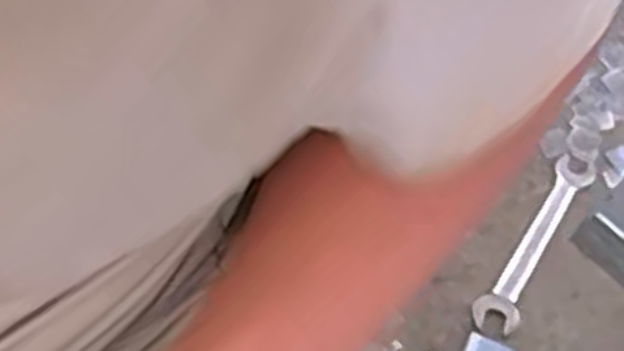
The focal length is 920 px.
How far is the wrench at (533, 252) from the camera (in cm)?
92.8
